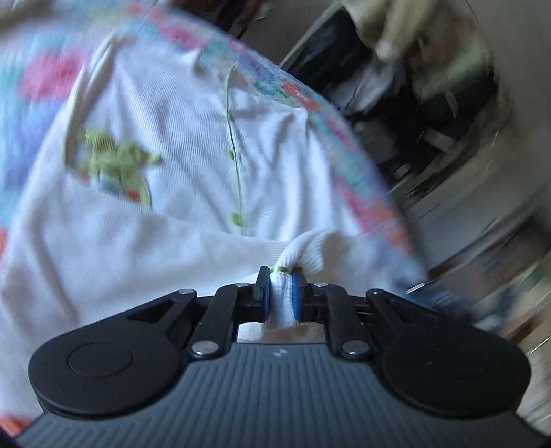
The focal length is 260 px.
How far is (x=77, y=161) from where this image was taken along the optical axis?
18.2cm

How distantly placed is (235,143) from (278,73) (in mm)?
581

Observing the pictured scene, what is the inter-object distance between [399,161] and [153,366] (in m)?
2.05

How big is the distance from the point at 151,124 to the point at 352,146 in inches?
25.62

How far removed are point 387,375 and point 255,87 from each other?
0.64m

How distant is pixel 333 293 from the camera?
0.313 ft

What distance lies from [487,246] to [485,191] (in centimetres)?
65.6

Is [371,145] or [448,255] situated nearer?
[371,145]

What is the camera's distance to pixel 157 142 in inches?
10.25

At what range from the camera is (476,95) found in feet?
3.46

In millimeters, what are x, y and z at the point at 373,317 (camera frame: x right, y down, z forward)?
(34, 36, 83)

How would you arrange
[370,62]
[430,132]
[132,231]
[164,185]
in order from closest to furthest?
1. [132,231]
2. [164,185]
3. [370,62]
4. [430,132]

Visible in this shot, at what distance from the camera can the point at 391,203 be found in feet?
2.34

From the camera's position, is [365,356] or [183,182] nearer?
[365,356]

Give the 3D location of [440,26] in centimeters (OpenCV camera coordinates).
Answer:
(76.9, -89.9, 79.1)

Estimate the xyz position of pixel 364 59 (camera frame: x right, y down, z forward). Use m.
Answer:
(0.440, -0.805, 1.108)

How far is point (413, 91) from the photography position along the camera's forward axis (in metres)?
1.25

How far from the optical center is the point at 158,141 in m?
0.26

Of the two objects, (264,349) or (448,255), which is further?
(448,255)

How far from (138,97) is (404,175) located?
6.604ft

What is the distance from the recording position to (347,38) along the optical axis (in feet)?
3.27

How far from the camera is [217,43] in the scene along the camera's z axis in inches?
24.29

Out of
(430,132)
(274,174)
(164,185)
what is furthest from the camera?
(430,132)
